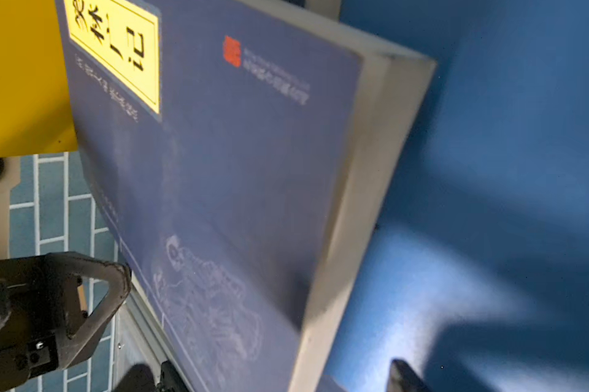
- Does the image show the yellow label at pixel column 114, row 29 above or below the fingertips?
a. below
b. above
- b
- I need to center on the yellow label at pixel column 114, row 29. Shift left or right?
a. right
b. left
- b
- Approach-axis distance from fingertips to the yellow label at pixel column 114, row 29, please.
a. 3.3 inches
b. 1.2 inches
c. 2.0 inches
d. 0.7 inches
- a
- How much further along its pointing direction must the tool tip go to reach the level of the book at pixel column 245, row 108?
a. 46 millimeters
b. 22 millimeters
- b
